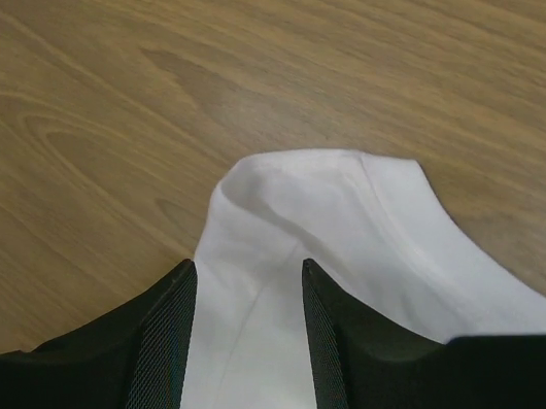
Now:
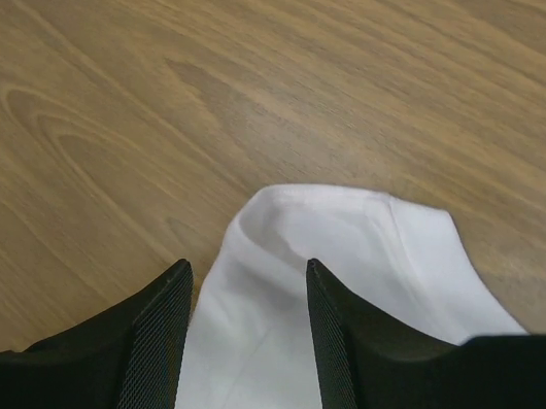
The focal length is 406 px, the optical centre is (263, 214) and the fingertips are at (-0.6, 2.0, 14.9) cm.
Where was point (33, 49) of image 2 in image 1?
[14, 54]
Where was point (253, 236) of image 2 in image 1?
[237, 204]
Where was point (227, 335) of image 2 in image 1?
[219, 298]
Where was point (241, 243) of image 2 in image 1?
[226, 212]
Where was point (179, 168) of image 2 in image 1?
[163, 150]
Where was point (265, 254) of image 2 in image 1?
[250, 220]
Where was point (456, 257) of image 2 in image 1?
[429, 202]
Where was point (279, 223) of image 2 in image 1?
[261, 189]
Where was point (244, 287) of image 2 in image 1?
[233, 254]
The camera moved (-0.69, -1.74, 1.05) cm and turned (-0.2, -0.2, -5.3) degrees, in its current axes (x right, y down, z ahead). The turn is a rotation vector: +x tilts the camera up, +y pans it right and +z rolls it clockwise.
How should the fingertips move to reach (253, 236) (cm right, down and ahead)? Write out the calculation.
Same point in image 1: (237, 204)
Lens distortion: small
With the camera's turn undone = (237, 204) rotated by (0.2, 0.2, 5.3) degrees = (240, 200)
Parallax in y = 200 - 236 = -36 px
Pixels from centre = 200 - 214 = -14 px
Depth = (focal length × move down - pixels from centre × move ahead) / parallax = (406 × (-1.74) - (-14) × 1.05) / (-36) = (-706.44 - (-14.7)) / (-36) = -691.74 / (-36) = 19.2 cm
Right of the camera = (x - centre x) × depth / focal length = (253 - 263) × 19.2 / 406 = -0.5 cm
Down from the camera = (y - centre y) × depth / focal length = (236 - 214) × 19.2 / 406 = 1.0 cm
From the fingertips = (right, down, depth) - fingertips = (-0.5, 1.0, 19.2) - (-0.6, 2.0, 14.9) = (0.1, -1.0, 4.3) cm
Between the fingers? no
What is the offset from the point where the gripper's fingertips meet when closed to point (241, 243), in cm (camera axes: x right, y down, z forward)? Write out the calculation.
Same point in image 1: (226, 212)
Lens distortion: small
With the camera's turn undone = (226, 212) rotated by (0.2, 0.2, 5.3) degrees = (228, 207)
Parallax in y = 207 - 243 = -36 px
Pixels from centre = 207 - 214 = -7 px
Depth = (focal length × move down - pixels from centre × move ahead) / parallax = (406 × (-1.74) - (-7) × 1.05) / (-36) = (-706.44 - (-7.35)) / (-36) = -699.09 / (-36) = 19.4 cm
Right of the camera = (x - centre x) × depth / focal length = (241 - 263) × 19.4 / 406 = -1.1 cm
Down from the camera = (y - centre y) × depth / focal length = (243 - 214) × 19.4 / 406 = 1.4 cm
From the fingertips = (right, down, depth) - fingertips = (-1.1, 1.4, 19.4) - (-0.6, 2.0, 14.9) = (-0.5, -0.6, 4.5) cm
Between the fingers? no
